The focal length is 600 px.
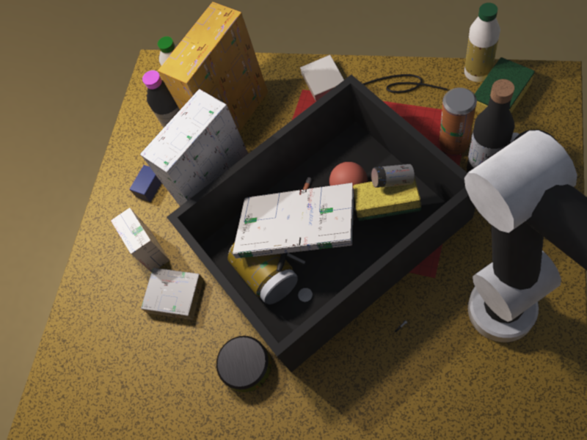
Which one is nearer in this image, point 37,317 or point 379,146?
point 379,146

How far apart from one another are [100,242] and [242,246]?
0.33 metres

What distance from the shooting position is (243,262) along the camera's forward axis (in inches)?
38.47

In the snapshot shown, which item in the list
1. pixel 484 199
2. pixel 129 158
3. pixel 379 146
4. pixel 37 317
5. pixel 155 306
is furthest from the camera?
pixel 37 317

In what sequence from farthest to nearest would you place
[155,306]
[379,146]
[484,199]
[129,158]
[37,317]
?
[37,317]
[129,158]
[379,146]
[155,306]
[484,199]

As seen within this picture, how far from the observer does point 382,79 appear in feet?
3.85

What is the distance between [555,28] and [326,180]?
124.7 centimetres

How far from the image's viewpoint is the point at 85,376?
3.341ft

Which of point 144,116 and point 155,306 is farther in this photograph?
point 144,116

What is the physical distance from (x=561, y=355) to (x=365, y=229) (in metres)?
0.36

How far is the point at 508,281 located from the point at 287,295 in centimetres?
37.8

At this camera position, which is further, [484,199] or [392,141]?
[392,141]

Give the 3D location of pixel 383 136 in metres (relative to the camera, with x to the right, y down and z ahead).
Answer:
(0.160, -0.150, 1.070)

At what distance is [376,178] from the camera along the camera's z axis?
95.7 centimetres

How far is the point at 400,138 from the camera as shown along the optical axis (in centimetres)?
101.1

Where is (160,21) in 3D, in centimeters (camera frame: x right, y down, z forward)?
(-49.2, -73.3, 221.8)

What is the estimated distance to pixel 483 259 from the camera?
0.99 metres

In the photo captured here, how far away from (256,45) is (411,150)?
48.55 inches

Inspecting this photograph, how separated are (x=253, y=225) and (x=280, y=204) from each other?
0.193ft

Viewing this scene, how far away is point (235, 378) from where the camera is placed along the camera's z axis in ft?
3.08

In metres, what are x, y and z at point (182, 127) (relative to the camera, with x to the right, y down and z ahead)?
(-0.176, -0.147, 0.950)

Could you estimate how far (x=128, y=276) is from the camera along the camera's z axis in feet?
3.56

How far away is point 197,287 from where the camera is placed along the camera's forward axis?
103.3 cm
